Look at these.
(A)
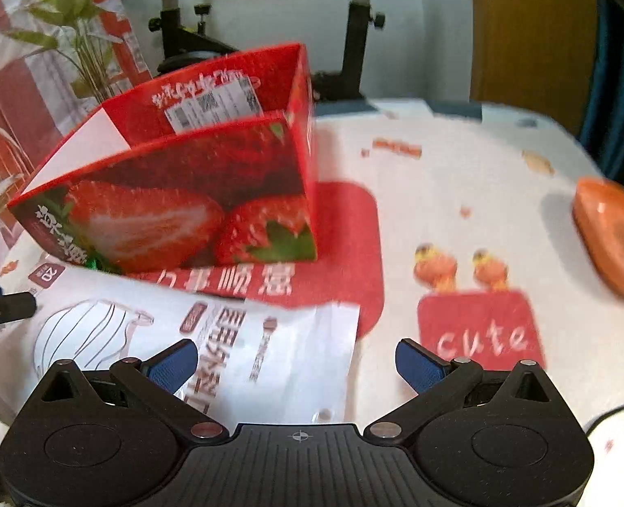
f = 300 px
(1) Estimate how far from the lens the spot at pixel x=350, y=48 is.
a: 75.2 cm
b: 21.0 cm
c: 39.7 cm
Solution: a
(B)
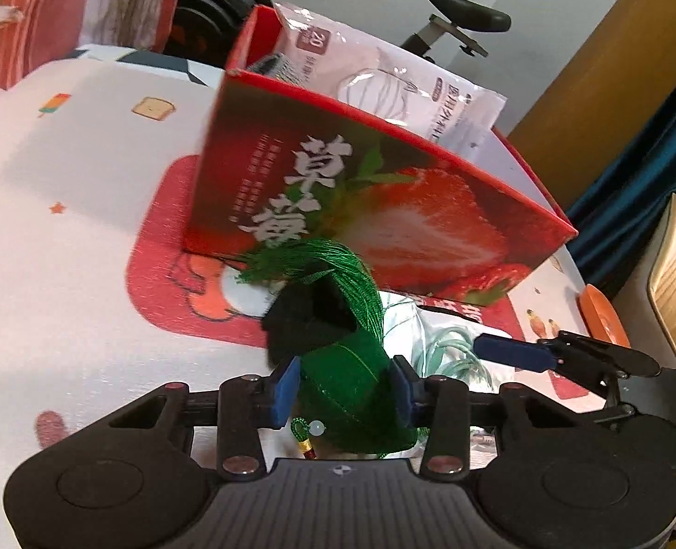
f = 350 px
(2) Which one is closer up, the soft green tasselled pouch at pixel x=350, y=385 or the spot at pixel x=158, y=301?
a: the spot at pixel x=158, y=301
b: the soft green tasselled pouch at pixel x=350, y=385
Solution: b
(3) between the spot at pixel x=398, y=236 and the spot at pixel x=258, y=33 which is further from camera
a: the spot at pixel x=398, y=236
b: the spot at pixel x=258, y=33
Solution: b
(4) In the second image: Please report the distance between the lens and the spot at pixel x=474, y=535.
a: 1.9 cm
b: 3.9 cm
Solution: b
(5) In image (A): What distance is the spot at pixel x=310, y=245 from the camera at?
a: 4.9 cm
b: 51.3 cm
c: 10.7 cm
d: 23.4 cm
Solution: d
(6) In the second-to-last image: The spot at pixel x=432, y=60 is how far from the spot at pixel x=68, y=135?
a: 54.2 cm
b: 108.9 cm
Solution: b
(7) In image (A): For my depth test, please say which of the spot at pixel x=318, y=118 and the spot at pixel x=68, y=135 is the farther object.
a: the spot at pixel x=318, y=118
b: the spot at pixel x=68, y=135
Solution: a
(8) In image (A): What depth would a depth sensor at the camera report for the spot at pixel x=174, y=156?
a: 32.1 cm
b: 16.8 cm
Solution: b
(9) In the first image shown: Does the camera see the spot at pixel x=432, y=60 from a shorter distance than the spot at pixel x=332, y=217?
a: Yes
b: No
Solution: b
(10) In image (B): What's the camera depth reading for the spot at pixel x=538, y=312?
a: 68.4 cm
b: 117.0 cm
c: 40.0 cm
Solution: c
